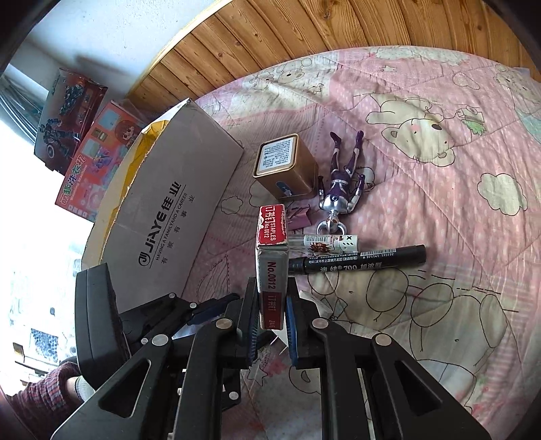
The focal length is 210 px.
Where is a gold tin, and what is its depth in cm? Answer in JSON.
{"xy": [286, 167], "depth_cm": 17.5}
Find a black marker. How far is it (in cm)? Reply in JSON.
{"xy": [410, 256], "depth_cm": 12.8}
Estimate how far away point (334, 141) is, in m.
0.213
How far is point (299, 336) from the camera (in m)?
0.073
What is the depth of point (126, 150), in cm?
67.5
